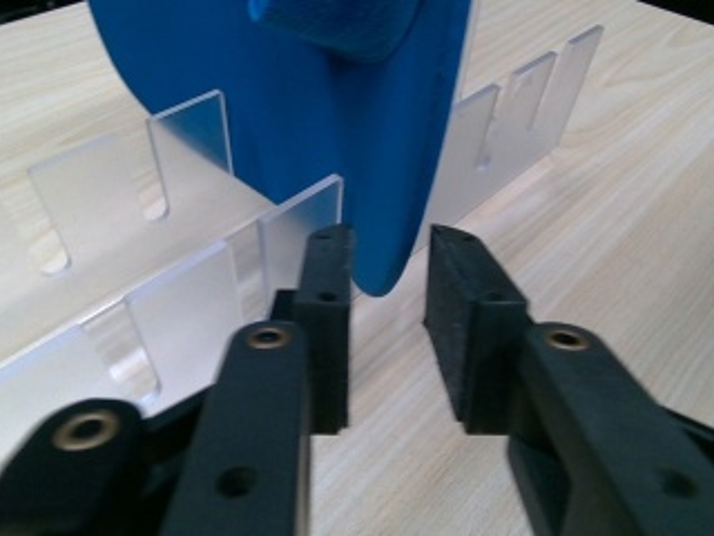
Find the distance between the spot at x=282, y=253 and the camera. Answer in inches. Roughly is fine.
Approximately 6 inches
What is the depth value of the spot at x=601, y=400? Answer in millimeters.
Approximately 61 millimeters
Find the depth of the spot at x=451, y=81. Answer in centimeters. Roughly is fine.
Approximately 10 centimeters
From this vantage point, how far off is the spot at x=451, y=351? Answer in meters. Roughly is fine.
Approximately 0.09 meters
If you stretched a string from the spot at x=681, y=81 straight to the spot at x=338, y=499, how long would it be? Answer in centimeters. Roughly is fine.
Approximately 34 centimeters
